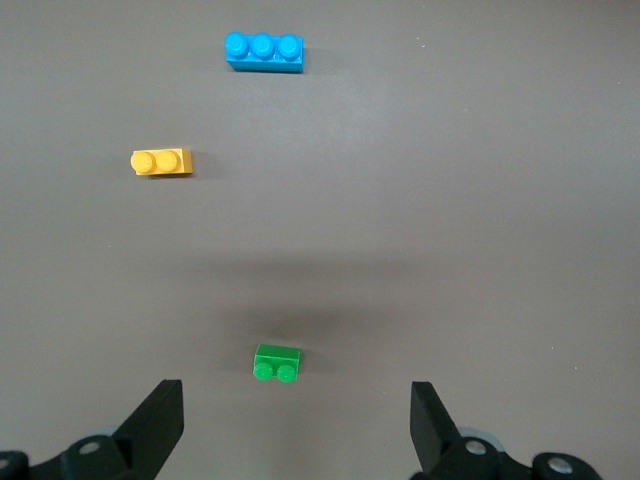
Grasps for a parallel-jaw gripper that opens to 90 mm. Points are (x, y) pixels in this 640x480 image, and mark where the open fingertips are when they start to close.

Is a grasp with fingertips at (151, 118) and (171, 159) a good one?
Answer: No

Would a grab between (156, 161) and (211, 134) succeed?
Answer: No

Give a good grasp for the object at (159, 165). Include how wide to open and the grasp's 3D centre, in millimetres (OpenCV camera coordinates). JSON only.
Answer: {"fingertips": [[162, 142], [166, 181]], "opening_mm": 50, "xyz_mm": [-209, -108, 510]}

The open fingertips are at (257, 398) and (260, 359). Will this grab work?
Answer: No

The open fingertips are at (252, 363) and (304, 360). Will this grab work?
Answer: Yes

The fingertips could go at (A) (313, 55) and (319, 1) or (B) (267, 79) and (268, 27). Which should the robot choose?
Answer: B

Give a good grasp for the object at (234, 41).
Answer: [[264, 21], [266, 84]]

